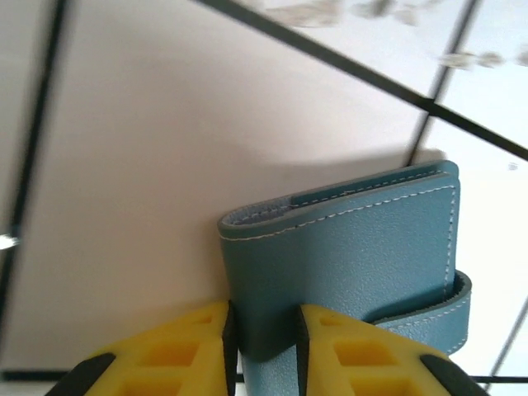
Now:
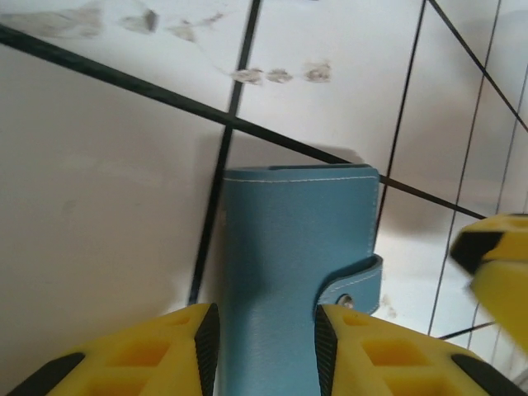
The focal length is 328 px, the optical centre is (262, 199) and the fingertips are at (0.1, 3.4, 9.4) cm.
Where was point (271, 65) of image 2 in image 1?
[483, 48]
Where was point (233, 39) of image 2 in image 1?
[449, 21]
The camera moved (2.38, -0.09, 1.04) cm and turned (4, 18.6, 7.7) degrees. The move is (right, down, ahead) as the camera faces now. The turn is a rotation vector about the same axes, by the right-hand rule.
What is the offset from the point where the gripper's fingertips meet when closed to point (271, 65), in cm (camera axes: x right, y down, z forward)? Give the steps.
In image 1: (483, 48)
Lens distortion: small
Without the rotation = (483, 48) rotated by (-4, -18.6, -7.7) degrees = (332, 75)
Shift in x = 332 - 271 = 61 px
Pixels from centre = 332 - 262 = 70 px
Depth = (focal length * move right - pixels from centre * move ahead) / shift = (328 * 2.38 - 70 * 1.04) / 61 = (780.64 - 72.8) / 61 = 707.84 / 61 = 11.6 cm
Right of the camera = (x - centre x) * depth / focal length = (271 - 262) * 11.6 / 328 = 0.3 cm
Down from the camera = (y - centre y) * depth / focal length = (65 - 199) * 11.6 / 328 = -4.7 cm
From the fingertips = (right, down, depth) - fingertips = (0.3, -4.7, 11.6) - (0.1, 3.4, 9.4) = (0.2, -8.1, 2.2) cm
Between the fingers? no
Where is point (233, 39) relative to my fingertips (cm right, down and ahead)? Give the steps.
In image 1: (449, 21)
Lens distortion: small
Without the rotation = (449, 21) rotated by (-4, -18.6, -7.7) degrees = (303, 53)
Shift in x = 303 - 233 = 70 px
Pixels from centre = 303 - 262 = 41 px
Depth = (focal length * move right - pixels from centre * move ahead) / shift = (328 * 2.38 - 41 * 1.04) / 70 = (780.64 - 42.64) / 70 = 738 / 70 = 10.5 cm
Right of the camera = (x - centre x) * depth / focal length = (233 - 262) * 10.5 / 328 = -0.9 cm
Down from the camera = (y - centre y) * depth / focal length = (39 - 199) * 10.5 / 328 = -5.1 cm
From the fingertips = (right, down, depth) - fingertips = (-0.9, -5.1, 10.5) - (0.1, 3.4, 9.4) = (-1.0, -8.5, 1.1) cm
Between the fingers? no
